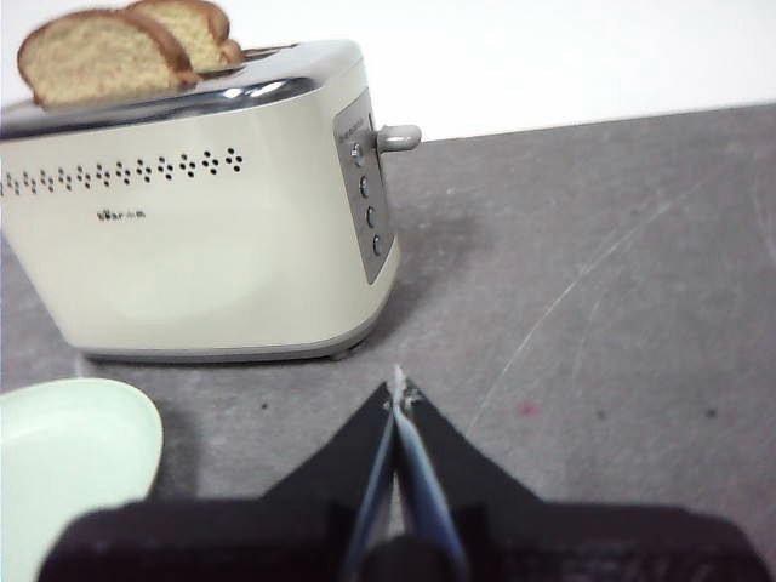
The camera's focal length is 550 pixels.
- If I crop the image to keep only what lies left of the gripper, will the toaster still be in the crop?
A: yes B: no
- A
- For someone behind the camera facing the same way, is the toaster on their right-hand side?
A: no B: yes
- A
